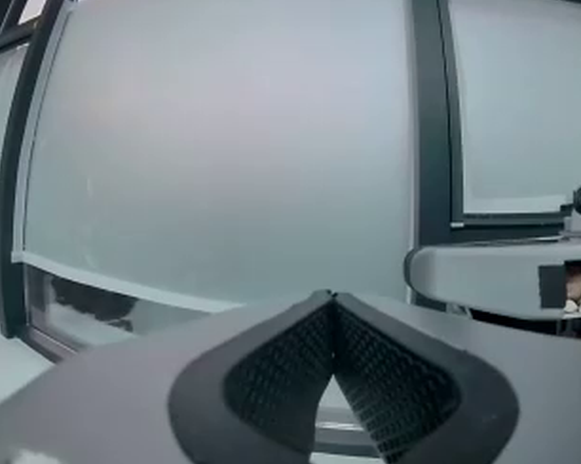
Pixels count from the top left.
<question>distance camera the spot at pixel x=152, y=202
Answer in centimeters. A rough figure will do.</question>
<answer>93</answer>
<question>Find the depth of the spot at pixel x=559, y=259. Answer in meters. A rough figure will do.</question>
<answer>0.10</answer>
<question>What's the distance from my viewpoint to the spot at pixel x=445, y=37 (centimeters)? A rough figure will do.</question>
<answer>57</answer>
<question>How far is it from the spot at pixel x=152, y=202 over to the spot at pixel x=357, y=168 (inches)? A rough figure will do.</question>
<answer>26</answer>
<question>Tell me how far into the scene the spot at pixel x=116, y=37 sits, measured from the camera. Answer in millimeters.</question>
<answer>922</answer>
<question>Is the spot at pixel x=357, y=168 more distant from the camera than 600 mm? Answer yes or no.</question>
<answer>yes</answer>
